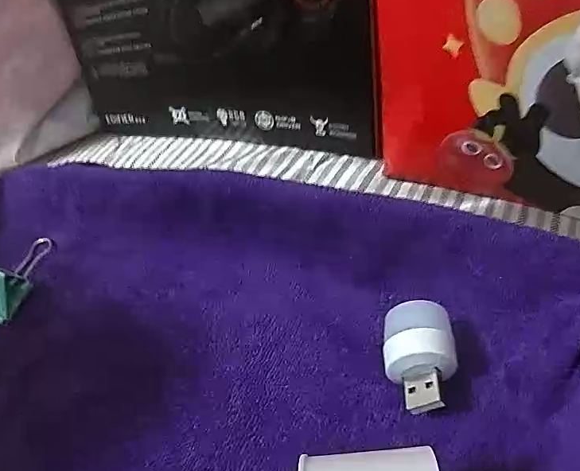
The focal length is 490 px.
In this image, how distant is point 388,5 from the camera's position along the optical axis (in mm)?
192

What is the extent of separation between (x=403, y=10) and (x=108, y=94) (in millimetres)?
215

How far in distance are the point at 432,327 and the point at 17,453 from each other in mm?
169

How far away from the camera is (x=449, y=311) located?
164mm

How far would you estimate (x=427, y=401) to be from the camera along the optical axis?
0.14m

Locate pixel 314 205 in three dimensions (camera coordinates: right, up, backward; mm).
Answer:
(9, 11, -185)

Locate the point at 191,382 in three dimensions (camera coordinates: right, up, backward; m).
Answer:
(-0.037, -0.052, -0.171)

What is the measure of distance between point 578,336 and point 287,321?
0.10 meters

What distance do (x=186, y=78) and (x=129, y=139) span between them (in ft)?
0.26

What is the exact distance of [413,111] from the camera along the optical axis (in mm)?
214

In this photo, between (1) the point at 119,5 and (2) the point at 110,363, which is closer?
(2) the point at 110,363

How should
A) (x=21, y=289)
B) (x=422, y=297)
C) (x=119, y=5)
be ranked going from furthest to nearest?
1. (x=119, y=5)
2. (x=21, y=289)
3. (x=422, y=297)

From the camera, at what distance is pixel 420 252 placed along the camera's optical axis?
0.553ft

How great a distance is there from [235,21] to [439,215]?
0.506 feet

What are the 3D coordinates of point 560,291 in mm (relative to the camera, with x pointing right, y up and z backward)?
(86, -15, -139)

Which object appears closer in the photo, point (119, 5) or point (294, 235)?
point (294, 235)

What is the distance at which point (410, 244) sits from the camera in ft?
0.56

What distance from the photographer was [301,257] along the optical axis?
0.19m

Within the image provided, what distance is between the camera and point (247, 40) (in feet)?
0.81

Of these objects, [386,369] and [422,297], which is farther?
[422,297]

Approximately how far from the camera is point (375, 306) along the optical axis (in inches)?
6.97

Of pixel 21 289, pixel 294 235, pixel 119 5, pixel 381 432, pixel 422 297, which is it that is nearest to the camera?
pixel 381 432

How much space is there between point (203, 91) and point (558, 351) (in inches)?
9.29
